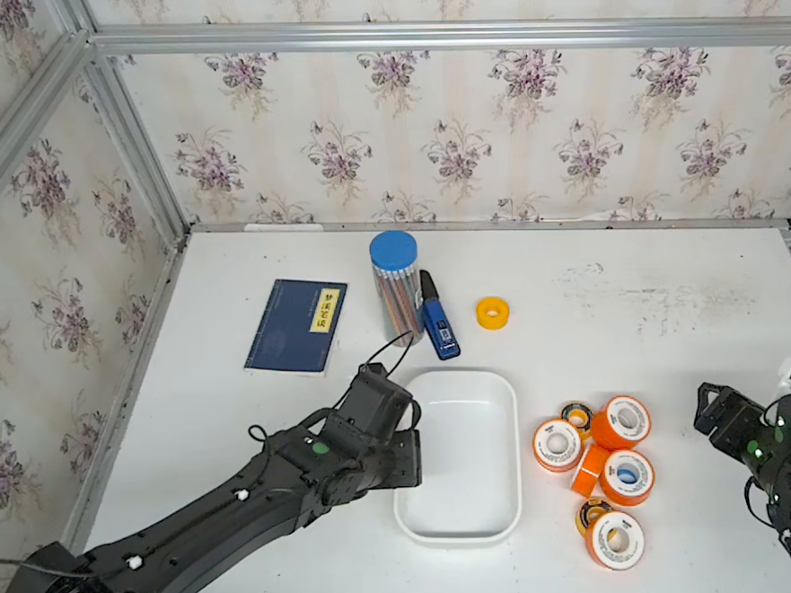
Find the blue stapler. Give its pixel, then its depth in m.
(442, 335), 1.030 m
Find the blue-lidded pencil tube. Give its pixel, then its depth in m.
(395, 253), 0.936 m
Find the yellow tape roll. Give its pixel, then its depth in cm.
(492, 314), 110.0 cm
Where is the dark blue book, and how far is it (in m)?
(301, 318), 1.087 m
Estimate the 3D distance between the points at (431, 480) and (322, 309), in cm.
35.1
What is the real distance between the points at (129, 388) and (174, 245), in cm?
30.8
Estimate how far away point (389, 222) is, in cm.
126.3
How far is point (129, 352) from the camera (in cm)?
110.5
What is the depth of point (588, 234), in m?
1.244
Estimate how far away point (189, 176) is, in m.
1.179
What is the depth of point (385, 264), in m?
0.924
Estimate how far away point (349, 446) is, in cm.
65.2
